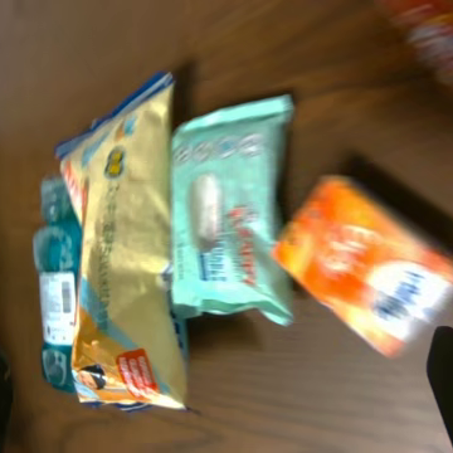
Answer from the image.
Depth to the orange packet located at (361,259), please. Answer in centimeters. Leave out the unit.
Answer:
18.0
width check, the orange packet located at (361,259) vs 3 centimetres: is it wider
Reply YES or NO.
Answer:
YES.
What's the end-to-end length of the orange packet located at (361,259)? Answer in centimeters. Leave out the unit.
Answer:
7.3
